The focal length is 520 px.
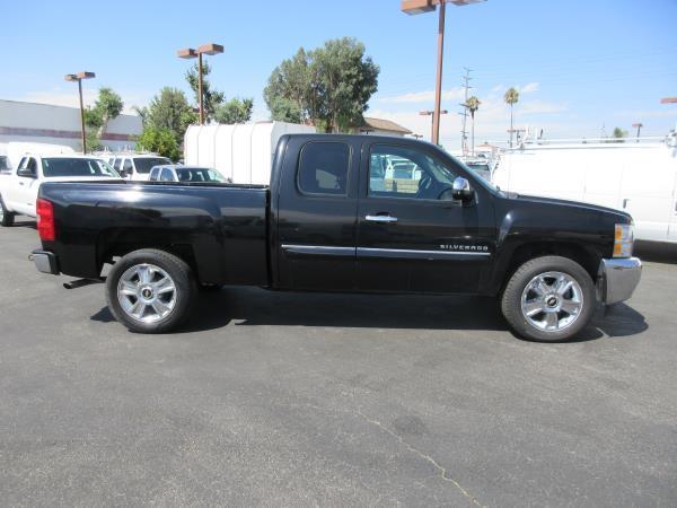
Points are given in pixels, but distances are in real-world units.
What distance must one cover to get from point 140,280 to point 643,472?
416cm

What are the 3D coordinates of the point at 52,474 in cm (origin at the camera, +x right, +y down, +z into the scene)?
(-149, 115, 271)

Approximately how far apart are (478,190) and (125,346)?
11.3 feet

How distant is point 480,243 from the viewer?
183 inches

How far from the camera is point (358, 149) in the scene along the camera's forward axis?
4.70 m

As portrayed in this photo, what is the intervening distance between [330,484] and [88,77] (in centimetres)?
3038

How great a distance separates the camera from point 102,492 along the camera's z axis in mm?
2564

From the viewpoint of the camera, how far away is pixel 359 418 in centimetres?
333

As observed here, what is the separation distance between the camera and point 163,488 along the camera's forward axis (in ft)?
8.54

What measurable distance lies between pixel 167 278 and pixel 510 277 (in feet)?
10.5

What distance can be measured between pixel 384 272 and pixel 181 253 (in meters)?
1.96

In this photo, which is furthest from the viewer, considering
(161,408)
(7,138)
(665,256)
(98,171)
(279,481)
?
(7,138)

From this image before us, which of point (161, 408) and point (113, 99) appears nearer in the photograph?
point (161, 408)

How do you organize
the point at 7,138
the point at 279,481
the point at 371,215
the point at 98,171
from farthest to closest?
the point at 7,138, the point at 98,171, the point at 371,215, the point at 279,481

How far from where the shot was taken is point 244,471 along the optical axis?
9.01 ft

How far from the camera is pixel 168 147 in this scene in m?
29.2

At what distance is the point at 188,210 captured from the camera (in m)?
4.70

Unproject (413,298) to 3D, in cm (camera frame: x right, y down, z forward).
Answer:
(92, 54, 634)

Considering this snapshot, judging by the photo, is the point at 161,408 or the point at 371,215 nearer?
the point at 161,408

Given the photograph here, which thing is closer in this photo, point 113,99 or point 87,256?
point 87,256

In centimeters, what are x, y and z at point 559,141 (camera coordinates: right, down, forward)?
(413, -210, 970)

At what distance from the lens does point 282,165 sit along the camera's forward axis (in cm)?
472

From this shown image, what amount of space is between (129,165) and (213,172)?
4.31m
